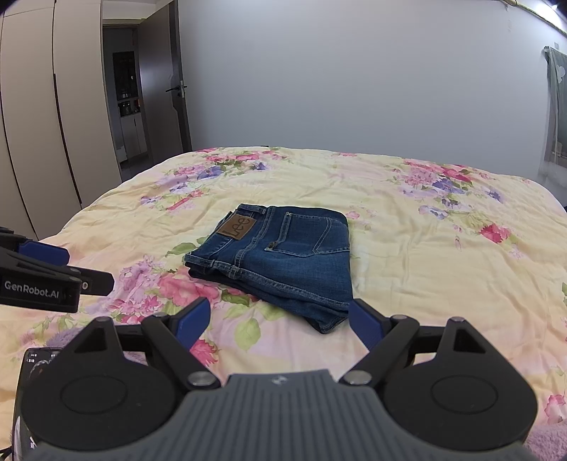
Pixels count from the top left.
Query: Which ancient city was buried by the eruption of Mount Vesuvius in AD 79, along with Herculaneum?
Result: Pompeii
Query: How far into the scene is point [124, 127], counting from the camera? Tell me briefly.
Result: Roughly 11.6 ft.
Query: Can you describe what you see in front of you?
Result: A pair of folded dark blue jeans lies on a bed with a cream floral cover, with black gripper parts at the edges of the view and a dark door in the background.
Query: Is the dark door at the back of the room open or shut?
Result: Open
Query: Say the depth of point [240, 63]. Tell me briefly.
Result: Estimated at 6.4 ft.
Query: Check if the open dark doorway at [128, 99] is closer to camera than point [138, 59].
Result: No
